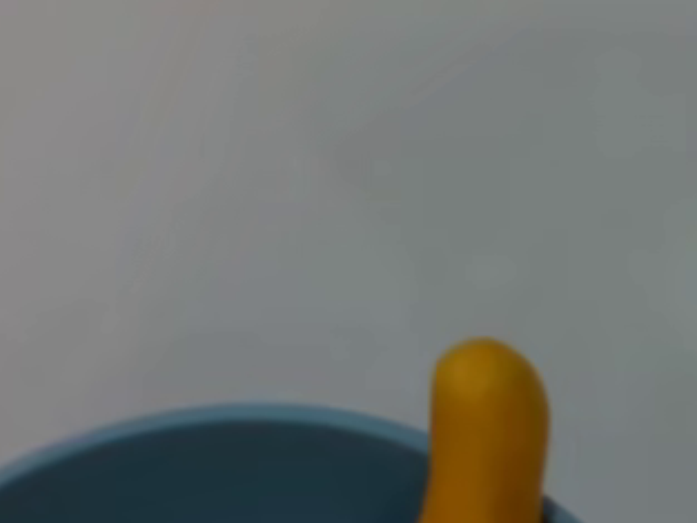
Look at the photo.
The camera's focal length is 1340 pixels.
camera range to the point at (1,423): 30.8 centimetres
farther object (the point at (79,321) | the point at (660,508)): The point at (79,321)
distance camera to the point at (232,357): 30.4 centimetres
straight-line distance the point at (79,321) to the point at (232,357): 4.1 centimetres
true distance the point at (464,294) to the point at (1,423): 10.8 centimetres
